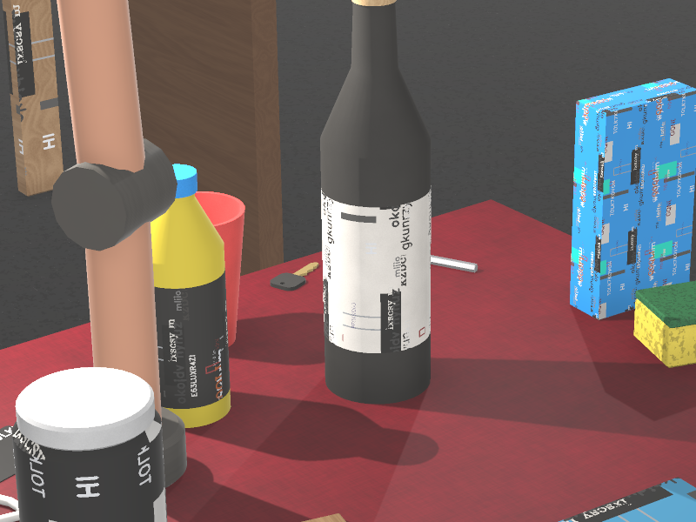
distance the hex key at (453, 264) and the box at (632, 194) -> 18 cm
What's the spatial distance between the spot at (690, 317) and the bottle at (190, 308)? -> 37 cm
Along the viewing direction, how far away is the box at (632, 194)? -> 155 cm
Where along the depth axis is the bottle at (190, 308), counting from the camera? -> 139 cm
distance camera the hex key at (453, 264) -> 166 cm
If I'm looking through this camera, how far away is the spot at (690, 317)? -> 149 cm
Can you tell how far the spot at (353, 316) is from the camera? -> 143 cm
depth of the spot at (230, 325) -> 154 cm
